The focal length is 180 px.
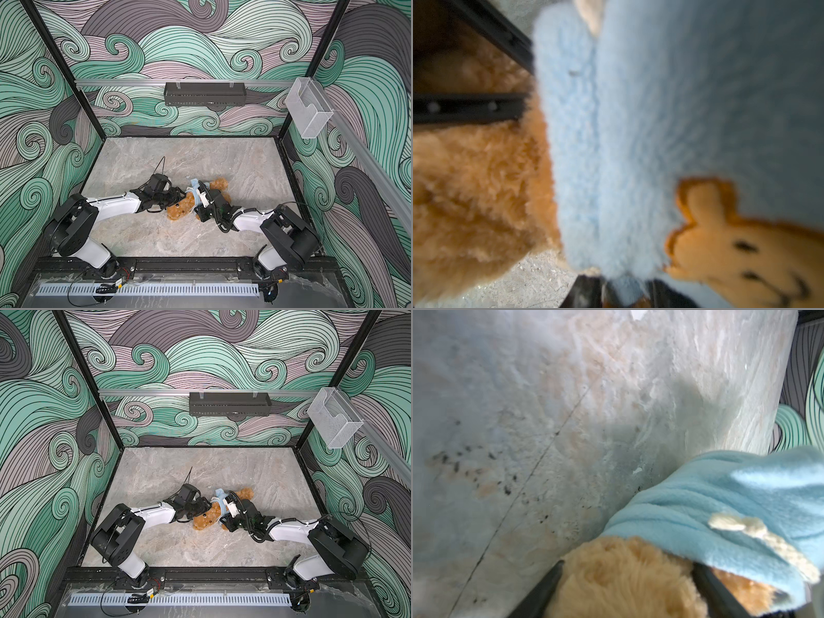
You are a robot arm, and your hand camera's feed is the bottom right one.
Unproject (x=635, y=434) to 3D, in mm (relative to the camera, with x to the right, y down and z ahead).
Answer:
(14, -22, 144)

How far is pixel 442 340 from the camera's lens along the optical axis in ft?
0.237

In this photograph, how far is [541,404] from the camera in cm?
9.7

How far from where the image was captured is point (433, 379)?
72 millimetres

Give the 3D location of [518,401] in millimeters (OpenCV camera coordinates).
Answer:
(-50, -29, 90)

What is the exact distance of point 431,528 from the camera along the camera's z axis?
7.7cm

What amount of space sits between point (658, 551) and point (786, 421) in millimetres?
689

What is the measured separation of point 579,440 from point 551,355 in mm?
45

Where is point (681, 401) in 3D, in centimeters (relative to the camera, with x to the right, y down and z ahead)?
(6.5, -5.9, 17.8)

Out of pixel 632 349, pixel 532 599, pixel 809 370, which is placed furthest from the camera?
pixel 809 370

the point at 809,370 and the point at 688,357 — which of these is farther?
the point at 809,370

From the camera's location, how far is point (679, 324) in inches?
6.23

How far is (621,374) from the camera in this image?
12.7cm

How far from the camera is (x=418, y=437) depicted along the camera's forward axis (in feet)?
0.235

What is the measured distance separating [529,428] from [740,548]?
11.7 centimetres

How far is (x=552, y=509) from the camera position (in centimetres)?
10.9

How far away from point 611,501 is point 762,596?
0.099 meters

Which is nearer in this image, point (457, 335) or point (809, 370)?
point (457, 335)

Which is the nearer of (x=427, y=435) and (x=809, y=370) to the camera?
(x=427, y=435)

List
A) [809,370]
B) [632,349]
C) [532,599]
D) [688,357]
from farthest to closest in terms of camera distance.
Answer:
[809,370] > [688,357] > [632,349] > [532,599]

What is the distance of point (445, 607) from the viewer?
8.4 cm

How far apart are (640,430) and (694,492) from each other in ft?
0.227

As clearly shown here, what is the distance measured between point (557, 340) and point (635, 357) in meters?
0.058
